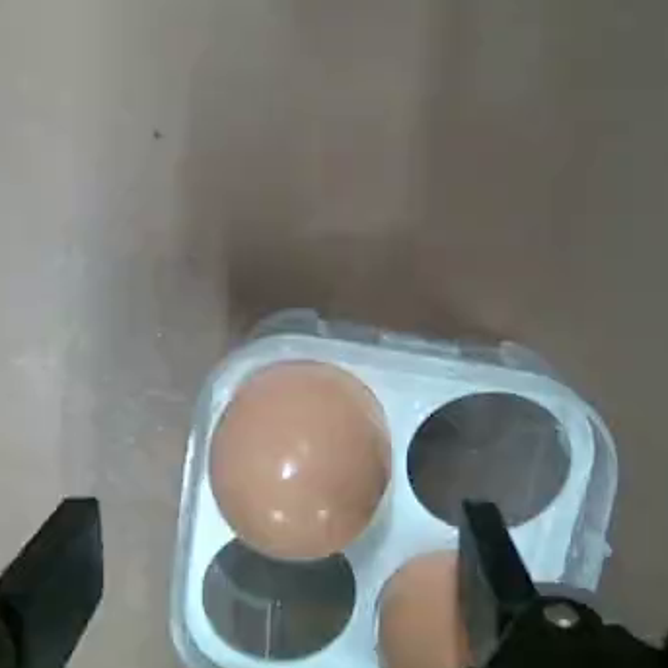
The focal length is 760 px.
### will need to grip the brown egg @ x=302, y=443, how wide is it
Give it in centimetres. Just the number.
4.1

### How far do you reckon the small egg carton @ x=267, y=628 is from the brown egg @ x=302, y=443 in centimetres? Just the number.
7.7

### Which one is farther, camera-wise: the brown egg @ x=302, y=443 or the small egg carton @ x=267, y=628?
small egg carton

